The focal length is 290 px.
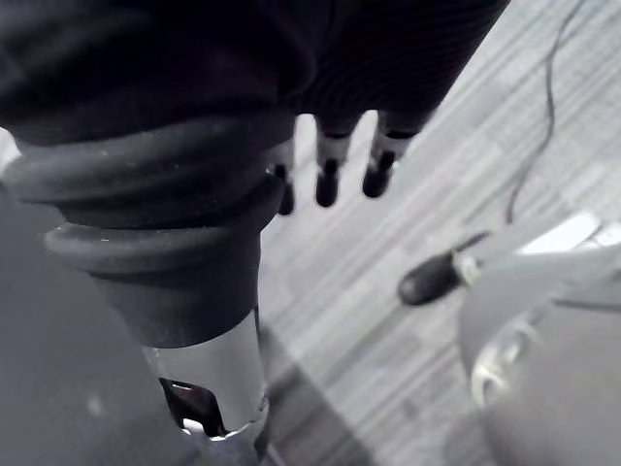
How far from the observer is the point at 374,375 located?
0.606m

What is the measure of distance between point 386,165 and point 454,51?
0.262 ft

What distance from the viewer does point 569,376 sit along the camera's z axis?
0.162 meters

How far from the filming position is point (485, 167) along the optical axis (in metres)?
0.609

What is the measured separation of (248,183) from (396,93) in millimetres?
44

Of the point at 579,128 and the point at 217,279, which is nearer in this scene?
the point at 217,279

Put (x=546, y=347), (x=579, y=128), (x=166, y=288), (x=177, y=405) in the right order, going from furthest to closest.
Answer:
(x=579, y=128) → (x=546, y=347) → (x=177, y=405) → (x=166, y=288)

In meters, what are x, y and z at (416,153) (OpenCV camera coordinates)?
(0.252, -0.202, 0.653)

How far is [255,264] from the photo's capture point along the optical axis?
0.079 metres

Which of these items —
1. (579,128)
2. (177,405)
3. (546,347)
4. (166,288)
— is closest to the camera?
(166,288)

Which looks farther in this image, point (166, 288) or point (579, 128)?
point (579, 128)

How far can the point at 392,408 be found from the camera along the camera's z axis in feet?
1.928

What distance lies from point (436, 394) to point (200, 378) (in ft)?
2.034

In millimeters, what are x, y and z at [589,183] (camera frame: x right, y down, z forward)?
(544, -118, 553)

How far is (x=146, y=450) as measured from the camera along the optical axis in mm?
273

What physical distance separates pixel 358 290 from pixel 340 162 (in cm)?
51.4

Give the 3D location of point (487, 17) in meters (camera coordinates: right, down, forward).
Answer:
(0.043, -0.053, 0.068)

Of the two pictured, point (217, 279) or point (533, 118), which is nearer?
point (217, 279)

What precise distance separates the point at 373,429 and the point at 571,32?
36.15 inches

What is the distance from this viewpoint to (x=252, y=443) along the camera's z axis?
0.100 metres

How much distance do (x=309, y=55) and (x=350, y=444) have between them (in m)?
0.710

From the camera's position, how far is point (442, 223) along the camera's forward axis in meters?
0.616

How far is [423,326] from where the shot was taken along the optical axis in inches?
23.41
